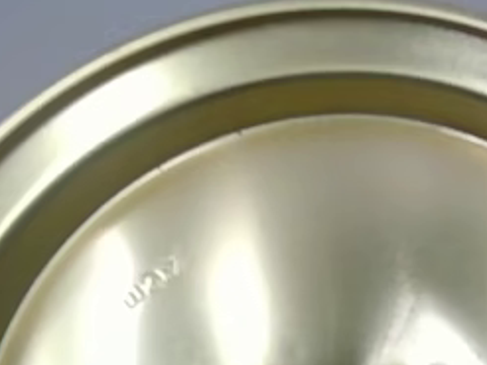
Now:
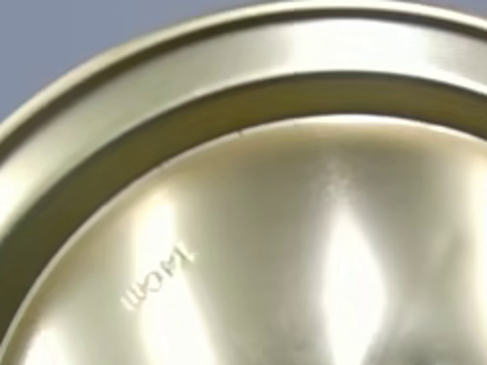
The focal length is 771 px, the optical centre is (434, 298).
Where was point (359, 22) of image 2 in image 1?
moved
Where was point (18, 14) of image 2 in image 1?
out of view
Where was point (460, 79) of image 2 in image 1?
moved
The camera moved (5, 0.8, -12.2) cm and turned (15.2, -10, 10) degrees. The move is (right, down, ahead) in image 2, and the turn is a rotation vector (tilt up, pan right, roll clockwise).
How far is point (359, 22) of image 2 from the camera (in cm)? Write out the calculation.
In image 1: it moved, so can't triangulate
Depth ≈ 13.7 cm
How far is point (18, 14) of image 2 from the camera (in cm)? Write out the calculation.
In image 1: out of view, so can't triangulate
Depth ≈ 33.2 cm
